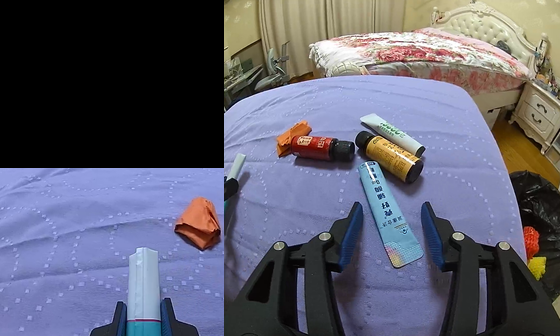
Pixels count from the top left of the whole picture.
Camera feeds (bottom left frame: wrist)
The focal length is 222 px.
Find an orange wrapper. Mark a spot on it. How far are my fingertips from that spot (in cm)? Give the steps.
Where the fingertips would meet: at (142, 311), depth ≈ 13.1 cm
Orange wrapper: at (199, 221), depth ≈ 17.7 cm
Ahead = object depth - fingertip depth = 17.7 - 13.1 = 4.6 cm
Right of the fingertips ≈ 4.6 cm
Down from the fingertips ≈ -6.1 cm
Straight-line distance = sqrt(ahead^2 + right^2 + down^2) = sqrt(4.6^2 + 4.6^2 + (-6.1)^2) = 8.9 cm
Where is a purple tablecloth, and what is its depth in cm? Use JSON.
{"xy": [32, 245], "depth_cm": 17.5}
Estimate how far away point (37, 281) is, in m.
0.150
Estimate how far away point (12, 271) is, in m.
0.155
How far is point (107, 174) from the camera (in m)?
0.256
